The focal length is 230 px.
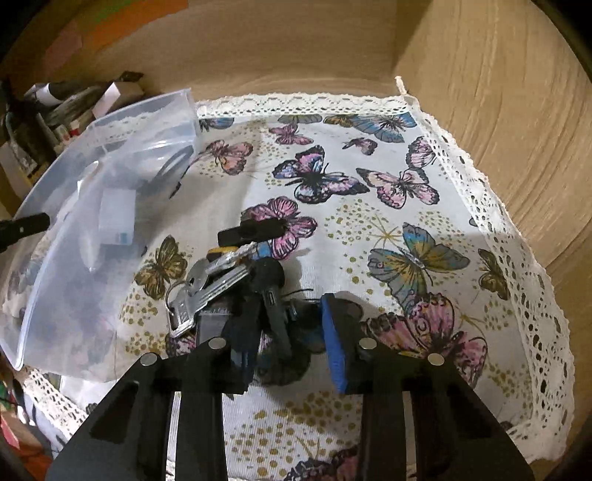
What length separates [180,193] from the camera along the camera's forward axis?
0.185 meters

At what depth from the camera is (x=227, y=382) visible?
0.062m

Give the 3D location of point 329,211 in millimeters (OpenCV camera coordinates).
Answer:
(29, -26, 165)

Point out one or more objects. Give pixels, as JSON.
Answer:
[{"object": "ring", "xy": [168, 292]}]

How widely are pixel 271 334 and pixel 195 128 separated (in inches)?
8.44

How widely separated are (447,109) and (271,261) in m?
0.225

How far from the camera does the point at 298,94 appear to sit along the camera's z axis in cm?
25.1

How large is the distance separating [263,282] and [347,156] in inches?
6.04

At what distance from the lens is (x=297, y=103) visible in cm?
25.6

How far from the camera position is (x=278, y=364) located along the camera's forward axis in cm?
10.4

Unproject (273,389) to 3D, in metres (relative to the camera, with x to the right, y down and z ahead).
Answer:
(-0.008, 0.071, 0.096)

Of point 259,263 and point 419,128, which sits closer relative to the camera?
point 259,263

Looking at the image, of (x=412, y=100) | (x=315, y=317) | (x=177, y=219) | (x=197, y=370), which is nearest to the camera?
(x=197, y=370)

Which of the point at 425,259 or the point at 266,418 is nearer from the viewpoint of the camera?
the point at 266,418

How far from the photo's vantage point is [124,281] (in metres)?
0.134

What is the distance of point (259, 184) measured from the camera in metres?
0.187

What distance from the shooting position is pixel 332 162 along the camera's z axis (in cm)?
20.1

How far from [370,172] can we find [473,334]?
15.7 centimetres
